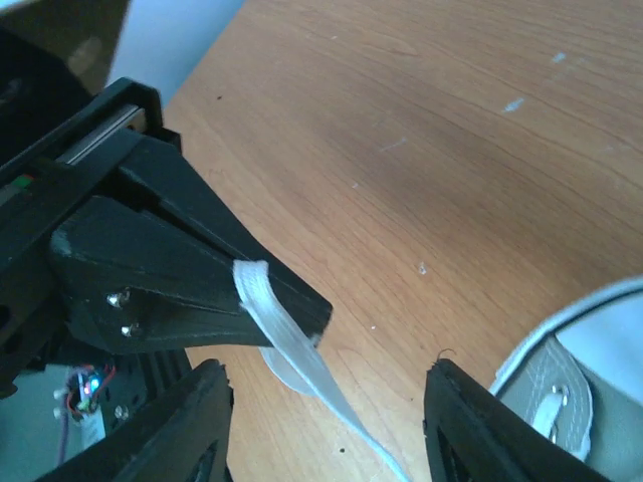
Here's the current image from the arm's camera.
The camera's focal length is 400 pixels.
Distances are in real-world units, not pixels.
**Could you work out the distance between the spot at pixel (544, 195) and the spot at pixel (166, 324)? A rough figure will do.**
About 21 centimeters.

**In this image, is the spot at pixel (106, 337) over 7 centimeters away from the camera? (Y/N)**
Y.

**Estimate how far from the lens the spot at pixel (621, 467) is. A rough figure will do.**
About 13 centimeters.

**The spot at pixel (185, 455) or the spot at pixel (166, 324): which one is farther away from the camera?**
The spot at pixel (166, 324).

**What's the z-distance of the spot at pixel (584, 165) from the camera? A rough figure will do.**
About 22 centimeters.

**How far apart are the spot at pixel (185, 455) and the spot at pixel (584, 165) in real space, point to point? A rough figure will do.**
About 24 centimeters.

